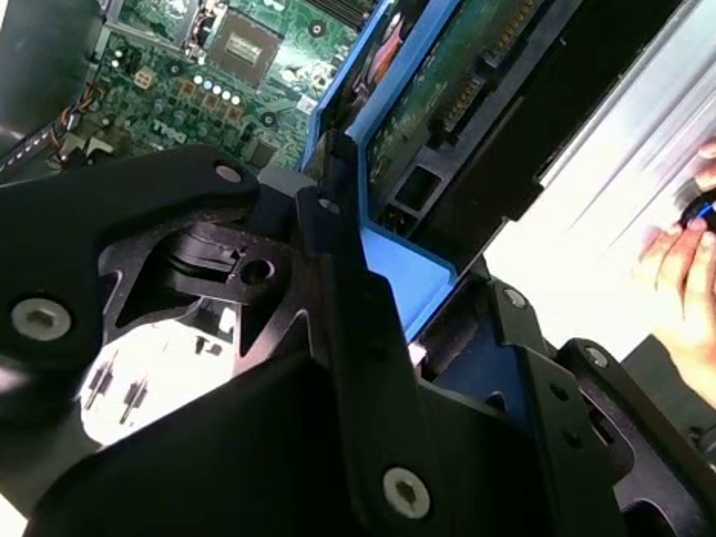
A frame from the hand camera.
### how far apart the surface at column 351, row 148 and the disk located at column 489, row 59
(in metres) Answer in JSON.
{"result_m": 0.043}

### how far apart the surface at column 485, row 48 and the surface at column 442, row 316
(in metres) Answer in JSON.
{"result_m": 0.057}

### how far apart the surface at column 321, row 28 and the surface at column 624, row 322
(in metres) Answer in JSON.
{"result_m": 0.370}

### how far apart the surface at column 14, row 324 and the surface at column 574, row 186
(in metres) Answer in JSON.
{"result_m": 0.474}

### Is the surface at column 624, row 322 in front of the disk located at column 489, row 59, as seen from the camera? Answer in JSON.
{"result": false}

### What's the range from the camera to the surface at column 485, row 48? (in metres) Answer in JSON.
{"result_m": 0.119}

